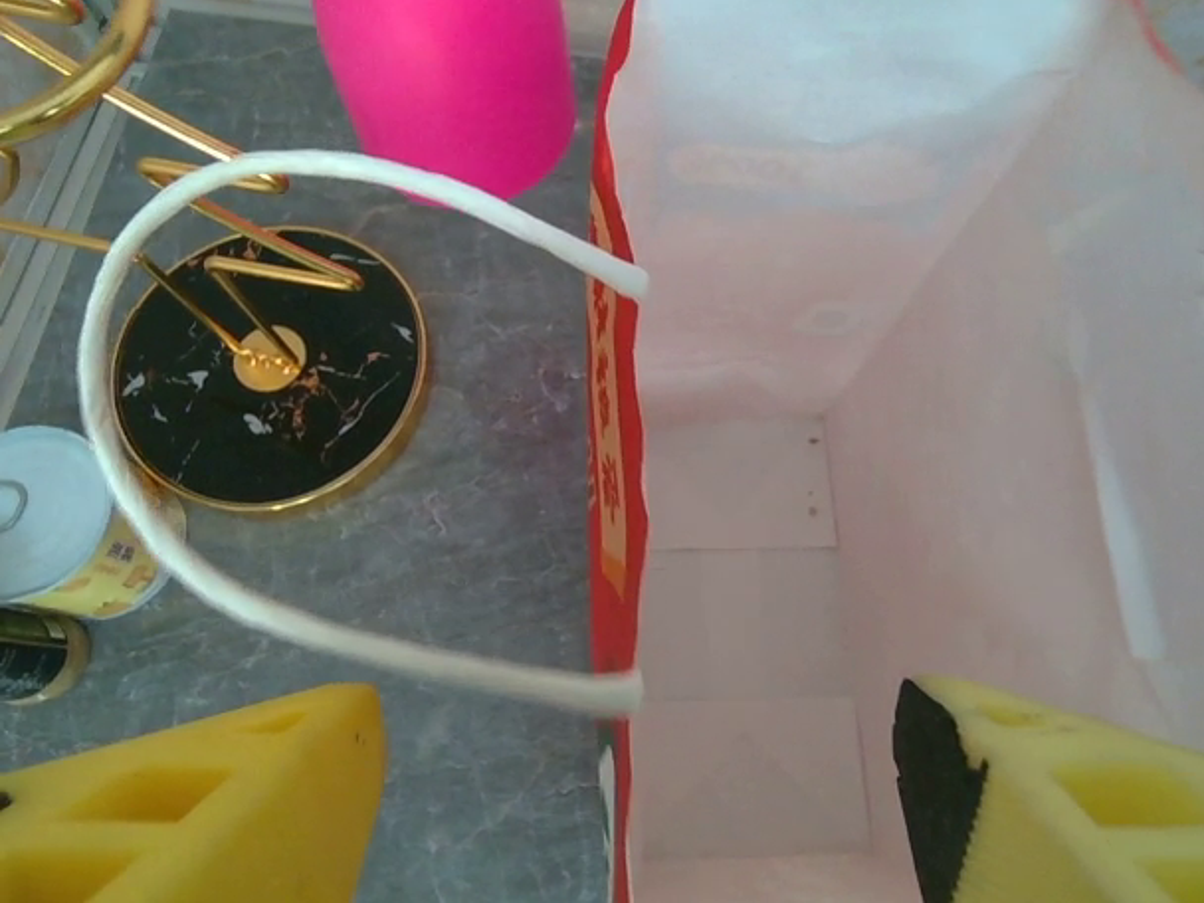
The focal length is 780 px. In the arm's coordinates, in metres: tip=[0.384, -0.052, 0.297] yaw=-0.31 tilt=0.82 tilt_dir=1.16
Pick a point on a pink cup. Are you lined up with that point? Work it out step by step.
Pink cup: pixel (442, 42)
Going straight down, the gripper lands at: (579, 720)
Gap right in the picture ~ -0.045 m
Gap up in the picture ~ 0.180 m
Picture right, in the arm's axes = (cos(yaw), sin(yaw)) = (cos(-0.31), sin(-0.31)) = (0.952, -0.305)
Picture up, in the arm's axes = (-sin(yaw), cos(yaw)) = (0.305, 0.952)
Move = gap right * picture right + gap up * picture up = -0.045 * (0.952, -0.305) + 0.180 * (0.305, 0.952) = (0.012, 0.185) m
Target = tip + move = (0.384, -0.052) + (0.012, 0.185) = (0.396, 0.133) m
Length of the move = sqrt(0.012**2 + 0.185**2) = 0.185 m
Lined up (within 0.02 m)? 0.185 >= 0.02, so no
